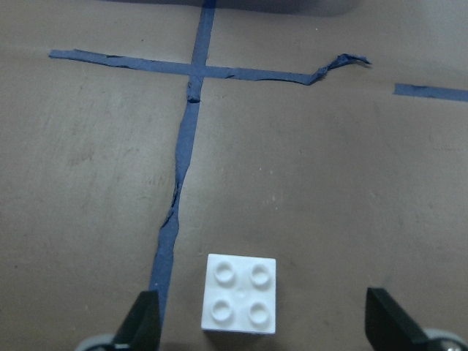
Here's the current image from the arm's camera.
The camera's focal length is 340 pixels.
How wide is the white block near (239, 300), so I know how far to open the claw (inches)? 1.2
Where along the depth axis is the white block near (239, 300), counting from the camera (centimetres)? 15.0
